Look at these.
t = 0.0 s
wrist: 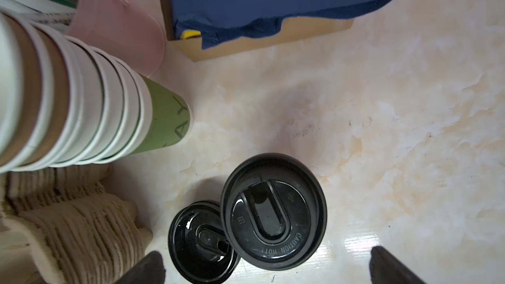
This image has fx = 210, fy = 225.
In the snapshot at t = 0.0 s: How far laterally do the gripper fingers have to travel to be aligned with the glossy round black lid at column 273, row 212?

0.004 m right

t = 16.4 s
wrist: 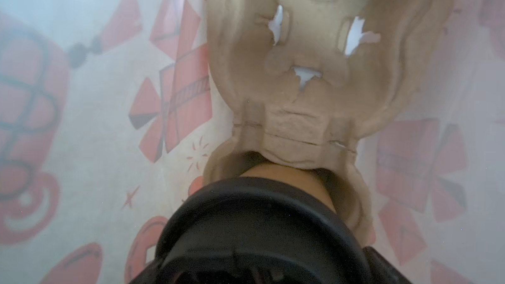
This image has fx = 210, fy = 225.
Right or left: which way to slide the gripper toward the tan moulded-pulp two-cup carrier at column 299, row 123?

right

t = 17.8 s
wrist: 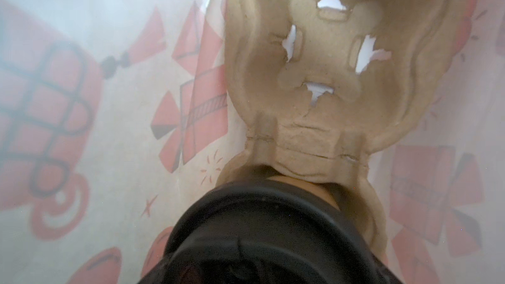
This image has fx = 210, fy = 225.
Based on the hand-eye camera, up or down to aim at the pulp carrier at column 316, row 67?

up

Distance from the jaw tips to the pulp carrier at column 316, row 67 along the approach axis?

0.065 m

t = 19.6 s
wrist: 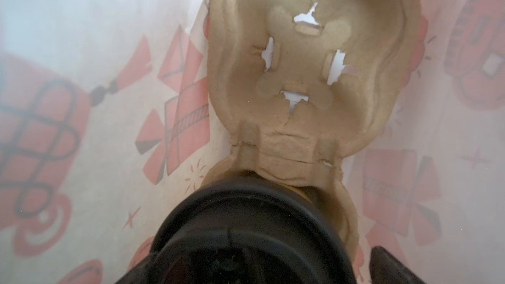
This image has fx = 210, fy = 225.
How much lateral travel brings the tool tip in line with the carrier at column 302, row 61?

0.021 m right

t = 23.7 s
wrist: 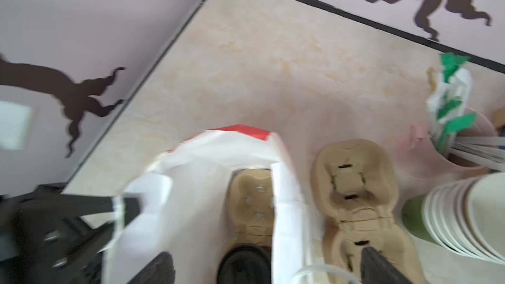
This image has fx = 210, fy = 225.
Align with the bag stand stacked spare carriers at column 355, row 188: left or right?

right

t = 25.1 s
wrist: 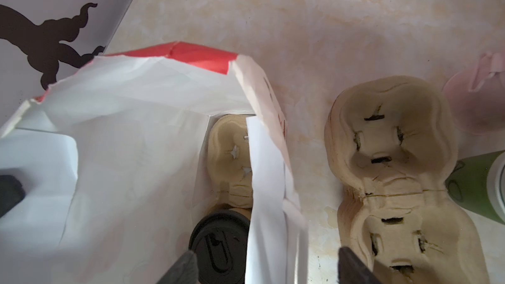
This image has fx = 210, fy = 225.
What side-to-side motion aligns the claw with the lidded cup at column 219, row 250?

0.056 m left

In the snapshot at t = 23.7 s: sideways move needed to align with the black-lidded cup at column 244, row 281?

0.035 m left

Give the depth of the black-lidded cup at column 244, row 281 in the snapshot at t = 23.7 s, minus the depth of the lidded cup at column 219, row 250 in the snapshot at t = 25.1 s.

0.064 m

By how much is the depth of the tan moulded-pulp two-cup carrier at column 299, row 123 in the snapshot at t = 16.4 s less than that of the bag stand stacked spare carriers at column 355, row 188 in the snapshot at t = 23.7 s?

0.232 m

